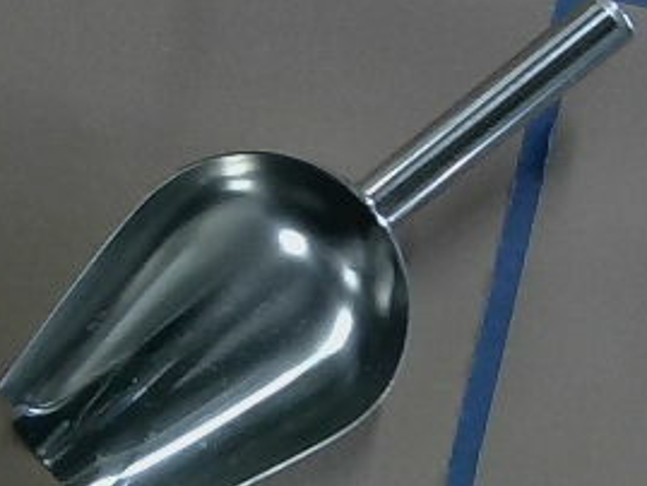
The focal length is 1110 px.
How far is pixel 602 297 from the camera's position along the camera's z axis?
1.271 feet

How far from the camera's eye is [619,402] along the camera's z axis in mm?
388

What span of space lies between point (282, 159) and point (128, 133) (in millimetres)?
72

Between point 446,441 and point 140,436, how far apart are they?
0.347 feet

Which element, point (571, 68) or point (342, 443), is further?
point (342, 443)

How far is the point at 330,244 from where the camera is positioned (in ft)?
1.166

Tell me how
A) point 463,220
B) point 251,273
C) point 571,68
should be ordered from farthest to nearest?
point 463,220 > point 251,273 > point 571,68

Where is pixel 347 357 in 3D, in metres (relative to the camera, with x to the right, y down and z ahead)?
(0.008, 0.037, 0.359)

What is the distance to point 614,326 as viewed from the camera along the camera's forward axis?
0.387 meters

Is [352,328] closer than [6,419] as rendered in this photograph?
Yes

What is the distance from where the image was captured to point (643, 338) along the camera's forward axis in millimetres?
387

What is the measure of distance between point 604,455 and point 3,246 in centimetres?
22.2

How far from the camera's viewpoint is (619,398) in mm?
388

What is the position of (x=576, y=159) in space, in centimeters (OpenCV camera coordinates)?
(8.8, -2.9, 38.7)

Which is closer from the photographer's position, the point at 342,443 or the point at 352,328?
the point at 352,328

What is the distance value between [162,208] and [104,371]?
59 millimetres

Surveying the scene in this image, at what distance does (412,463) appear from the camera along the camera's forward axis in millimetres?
388

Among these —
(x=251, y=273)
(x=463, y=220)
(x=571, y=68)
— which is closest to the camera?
(x=571, y=68)

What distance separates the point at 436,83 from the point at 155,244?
0.113m

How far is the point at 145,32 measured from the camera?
0.386 m

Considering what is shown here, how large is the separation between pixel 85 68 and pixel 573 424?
0.690 feet

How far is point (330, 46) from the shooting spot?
0.386m

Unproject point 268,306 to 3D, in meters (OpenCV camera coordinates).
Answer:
(-0.018, 0.021, 0.360)
